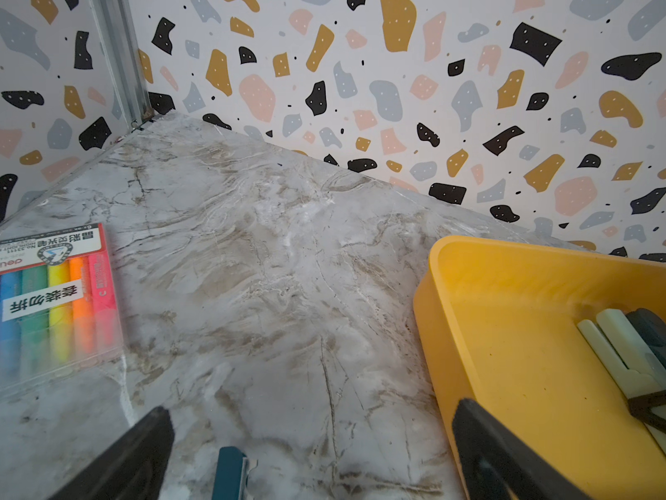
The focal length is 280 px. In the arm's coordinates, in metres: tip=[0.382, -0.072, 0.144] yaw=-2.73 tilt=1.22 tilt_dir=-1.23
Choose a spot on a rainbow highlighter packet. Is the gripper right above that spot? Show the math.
Rainbow highlighter packet: at (42, 293)
Going straight down, the gripper lands at: (269, 477)
Gap right in the image ≈ -0.189 m
Gap up in the image ≈ 0.104 m
Image right, in the arm's axes = (cos(yaw), sin(yaw)) = (cos(-2.73), sin(-2.73)) = (-0.916, -0.400)
Image up, in the arm's axes = (-sin(yaw), cos(yaw)) = (0.400, -0.916)
Move = gap right × image right + gap up × image up = -0.189 × (-0.916, -0.400) + 0.104 × (0.400, -0.916) = (0.215, -0.020) m
Goal = tip + move = (0.382, -0.072) + (0.215, -0.020) = (0.597, -0.092) m
Length of the move = √(0.215² + (-0.020)²) = 0.216 m
Lined up (within 0.02 m)? 0.216 ≥ 0.02, so no
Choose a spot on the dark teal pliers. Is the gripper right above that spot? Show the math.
Dark teal pliers: at (230, 471)
Going straight down, the gripper lands at: (269, 477)
Gap right in the image ≈ -0.025 m
Gap up in the image ≈ -0.001 m
Image right, in the arm's axes = (cos(yaw), sin(yaw)) = (cos(-2.73), sin(-2.73)) = (-0.916, -0.400)
Image up, in the arm's axes = (-sin(yaw), cos(yaw)) = (0.400, -0.916)
Move = gap right × image right + gap up × image up = -0.025 × (-0.916, -0.400) + (-0.001) × (0.400, -0.916) = (0.023, 0.011) m
Goal = tip + move = (0.382, -0.072) + (0.023, 0.011) = (0.405, -0.061) m
Length of the move = √(0.023² + 0.011²) = 0.025 m
Lined up (within 0.02 m)? 0.025 ≥ 0.02, so no
